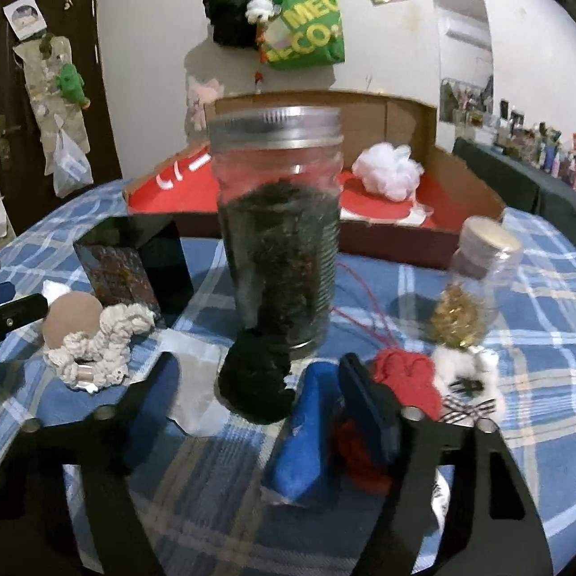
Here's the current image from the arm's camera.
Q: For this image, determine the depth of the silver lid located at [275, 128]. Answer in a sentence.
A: From the lens, the silver lid located at [275, 128] is about 8.2 cm away.
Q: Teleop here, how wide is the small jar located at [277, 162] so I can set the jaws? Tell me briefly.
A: The small jar located at [277, 162] is roughly 5.2 cm across.
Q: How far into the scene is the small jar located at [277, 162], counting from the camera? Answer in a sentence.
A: Seen from the camera, the small jar located at [277, 162] lies at a depth of 9.0 cm.
